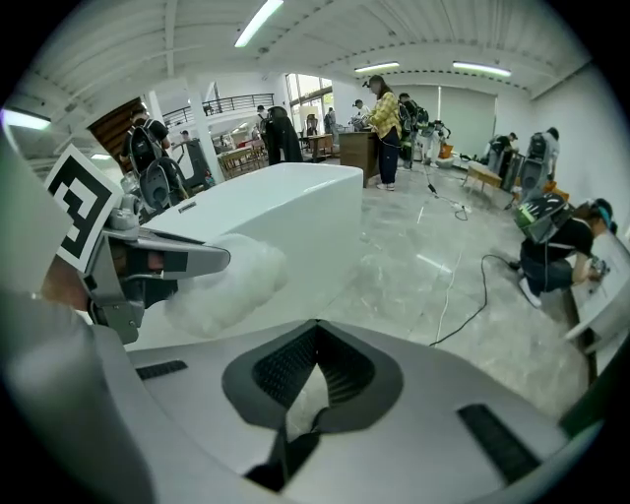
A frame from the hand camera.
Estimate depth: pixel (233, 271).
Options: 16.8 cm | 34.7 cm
16.8 cm
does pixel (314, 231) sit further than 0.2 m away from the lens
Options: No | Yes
Yes
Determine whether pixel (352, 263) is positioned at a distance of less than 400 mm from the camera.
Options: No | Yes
No
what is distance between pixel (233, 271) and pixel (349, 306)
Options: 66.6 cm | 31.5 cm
66.6 cm
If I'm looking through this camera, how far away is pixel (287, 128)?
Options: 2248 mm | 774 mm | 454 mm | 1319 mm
1319 mm
